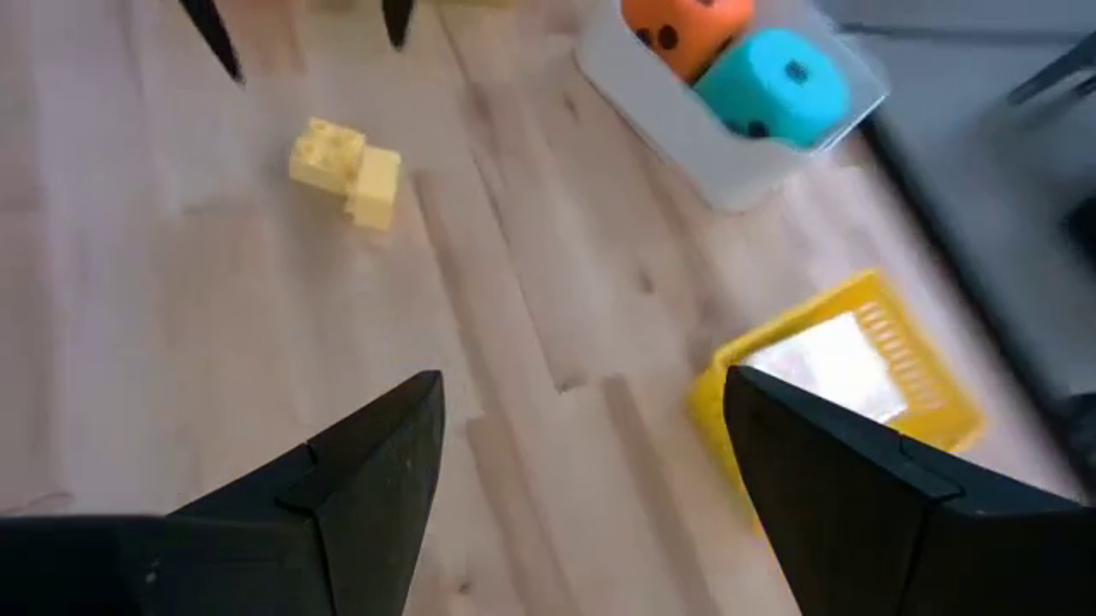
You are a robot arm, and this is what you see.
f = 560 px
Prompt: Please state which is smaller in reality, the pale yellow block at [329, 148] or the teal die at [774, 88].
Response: pale yellow block

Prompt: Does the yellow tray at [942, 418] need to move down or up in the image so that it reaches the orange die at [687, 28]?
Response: up

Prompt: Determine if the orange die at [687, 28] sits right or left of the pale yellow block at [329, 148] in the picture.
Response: right

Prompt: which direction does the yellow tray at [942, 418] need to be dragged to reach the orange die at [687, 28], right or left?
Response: left

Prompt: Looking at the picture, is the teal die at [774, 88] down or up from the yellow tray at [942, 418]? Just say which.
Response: up

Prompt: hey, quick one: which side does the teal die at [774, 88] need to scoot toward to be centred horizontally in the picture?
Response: left

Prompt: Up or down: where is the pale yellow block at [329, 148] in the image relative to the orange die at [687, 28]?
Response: down

